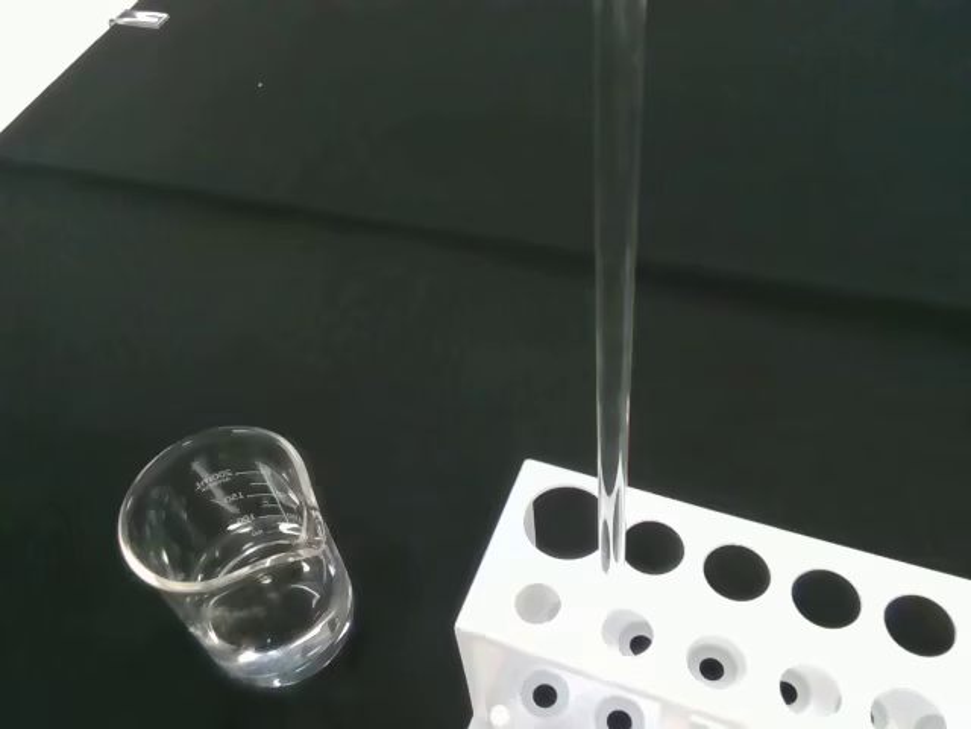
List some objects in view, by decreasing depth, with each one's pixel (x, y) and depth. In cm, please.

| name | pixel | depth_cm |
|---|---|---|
| clear glass beaker | [226, 524] | 39.0 |
| white test tube rack | [745, 624] | 30.2 |

